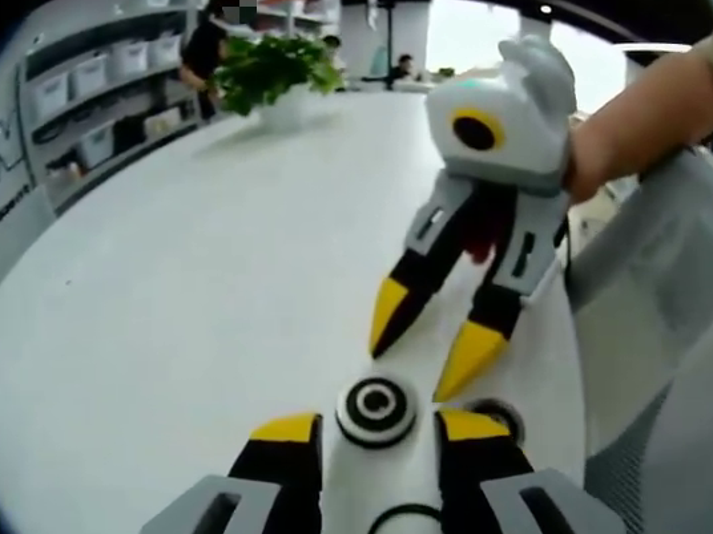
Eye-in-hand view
Input: Taking depth into account, what's the distance between the spot at (379,411) and the surface at (524,245)? A rough figure will do. Say it as you would aloud.
Output: one hundred thirteen millimetres
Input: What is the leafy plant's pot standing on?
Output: The white table.
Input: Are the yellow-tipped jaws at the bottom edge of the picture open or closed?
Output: They are open, with a gap between the two tips.
Input: Estimate the distance between the camera and the surface at (218,466). A rough figure will do. Say it as you would aloud.
Output: one hundred sixteen millimetres
Input: what depth is the spot at (379,411) at
A rough figure will do. Say it as you would aloud.
Output: one hundred twenty-seven millimetres
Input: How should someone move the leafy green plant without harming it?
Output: Lift it by its pot, not the leaves.
Input: Which is nearer to the camera, would you say: the surface at (534,343) or the surface at (524,245)?
Output: the surface at (524,245)
